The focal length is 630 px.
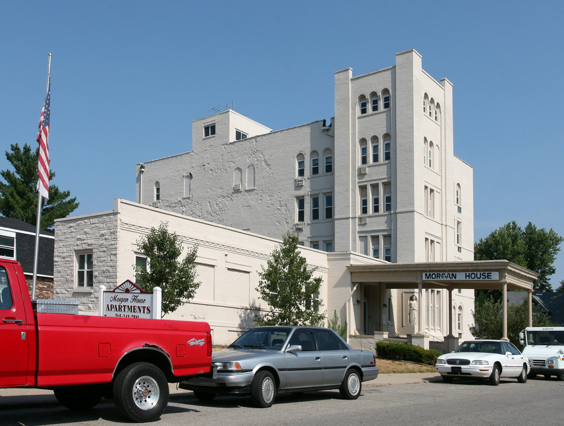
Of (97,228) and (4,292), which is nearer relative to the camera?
(4,292)

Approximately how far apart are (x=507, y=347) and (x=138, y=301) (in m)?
14.4

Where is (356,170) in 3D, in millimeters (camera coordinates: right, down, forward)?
(5178, -2965, 43344)

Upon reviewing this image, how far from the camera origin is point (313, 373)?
13.0 meters

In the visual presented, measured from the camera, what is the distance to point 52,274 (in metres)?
32.2

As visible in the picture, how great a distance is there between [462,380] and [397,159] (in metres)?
21.8

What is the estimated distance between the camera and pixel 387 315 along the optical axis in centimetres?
4051

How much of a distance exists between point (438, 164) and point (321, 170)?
8.39m

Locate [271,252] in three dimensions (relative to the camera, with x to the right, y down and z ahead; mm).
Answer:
(-500, 1940, 30748)

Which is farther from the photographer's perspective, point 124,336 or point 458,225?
point 458,225

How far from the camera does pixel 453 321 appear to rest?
4836 centimetres

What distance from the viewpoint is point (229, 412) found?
11339mm

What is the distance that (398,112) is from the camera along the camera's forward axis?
41773 millimetres

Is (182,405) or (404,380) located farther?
(404,380)

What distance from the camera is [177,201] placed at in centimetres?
5314

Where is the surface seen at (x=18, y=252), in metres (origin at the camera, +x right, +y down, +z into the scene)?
(-13.09, 1.96, 31.18)

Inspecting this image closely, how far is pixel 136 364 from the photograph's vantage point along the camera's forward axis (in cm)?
950

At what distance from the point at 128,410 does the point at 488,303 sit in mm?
46137

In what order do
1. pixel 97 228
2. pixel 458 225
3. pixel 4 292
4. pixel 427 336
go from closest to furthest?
pixel 4 292
pixel 97 228
pixel 427 336
pixel 458 225

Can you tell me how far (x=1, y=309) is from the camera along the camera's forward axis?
8269 mm

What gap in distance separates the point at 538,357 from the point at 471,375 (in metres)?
5.49

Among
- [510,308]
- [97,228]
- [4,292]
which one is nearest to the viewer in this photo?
[4,292]

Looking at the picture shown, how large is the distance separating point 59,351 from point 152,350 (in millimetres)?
1612
